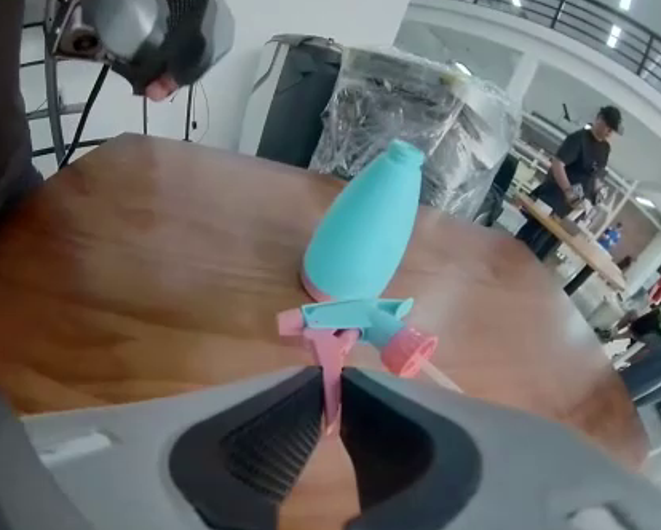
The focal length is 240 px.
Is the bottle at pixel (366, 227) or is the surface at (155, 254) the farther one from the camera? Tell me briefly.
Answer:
The surface at (155, 254) is the farther one.
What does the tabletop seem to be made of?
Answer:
Brown polished wood
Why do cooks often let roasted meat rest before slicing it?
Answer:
Resting helps the meat hold on to more of its juices when it is cut.
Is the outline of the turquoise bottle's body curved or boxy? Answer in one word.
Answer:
Curved
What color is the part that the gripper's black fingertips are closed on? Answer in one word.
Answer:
Pink
